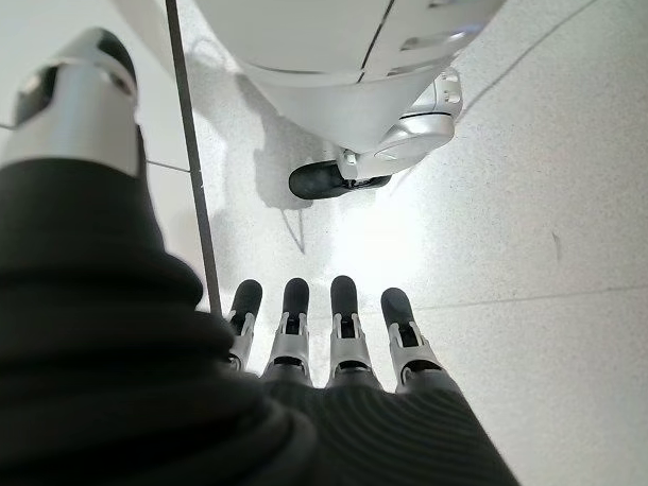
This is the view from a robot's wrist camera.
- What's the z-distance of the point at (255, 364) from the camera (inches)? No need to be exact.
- 25 in or so.
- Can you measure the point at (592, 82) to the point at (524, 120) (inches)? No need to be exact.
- About 5 in, straight-line.
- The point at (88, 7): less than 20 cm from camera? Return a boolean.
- false
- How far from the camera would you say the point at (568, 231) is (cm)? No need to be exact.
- Somewhere near 61 cm.
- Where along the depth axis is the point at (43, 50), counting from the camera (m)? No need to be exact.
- Somewhere near 0.26 m.
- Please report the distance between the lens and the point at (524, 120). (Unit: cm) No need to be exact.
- Depth: 59 cm.
